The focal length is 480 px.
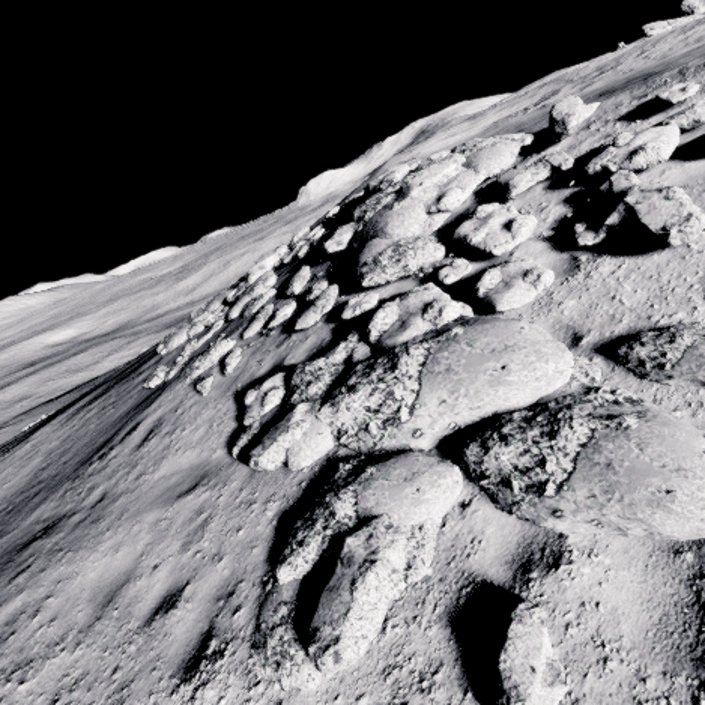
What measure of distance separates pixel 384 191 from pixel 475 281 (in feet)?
17.7

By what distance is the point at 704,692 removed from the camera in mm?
2789

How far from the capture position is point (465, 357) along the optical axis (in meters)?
5.25

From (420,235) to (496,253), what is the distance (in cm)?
206

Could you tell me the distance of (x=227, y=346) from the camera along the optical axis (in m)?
10.7

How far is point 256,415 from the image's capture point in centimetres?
731

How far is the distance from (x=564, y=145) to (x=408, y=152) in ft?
51.2

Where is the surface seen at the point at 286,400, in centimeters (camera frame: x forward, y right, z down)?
(706, -99, 70)

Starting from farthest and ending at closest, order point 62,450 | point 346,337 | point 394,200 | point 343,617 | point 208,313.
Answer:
point 208,313
point 62,450
point 394,200
point 346,337
point 343,617

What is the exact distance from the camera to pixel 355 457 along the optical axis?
5451 mm

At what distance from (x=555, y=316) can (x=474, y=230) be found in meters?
2.36

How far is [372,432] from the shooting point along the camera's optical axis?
550 centimetres

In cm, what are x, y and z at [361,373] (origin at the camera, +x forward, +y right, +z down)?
(611, 10, 26)

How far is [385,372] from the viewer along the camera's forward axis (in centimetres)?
583

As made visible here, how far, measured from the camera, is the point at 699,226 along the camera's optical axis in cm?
519

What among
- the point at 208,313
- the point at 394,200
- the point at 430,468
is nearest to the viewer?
the point at 430,468

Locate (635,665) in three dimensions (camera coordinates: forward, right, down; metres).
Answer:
(3.02, 1.71, 1.89)

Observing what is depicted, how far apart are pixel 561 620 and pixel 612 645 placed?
1.05 feet

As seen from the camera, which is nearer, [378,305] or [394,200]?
[378,305]

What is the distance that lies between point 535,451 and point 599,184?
16.6 ft

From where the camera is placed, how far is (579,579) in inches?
138

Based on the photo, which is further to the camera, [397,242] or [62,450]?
[62,450]

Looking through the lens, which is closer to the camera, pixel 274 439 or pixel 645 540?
pixel 645 540
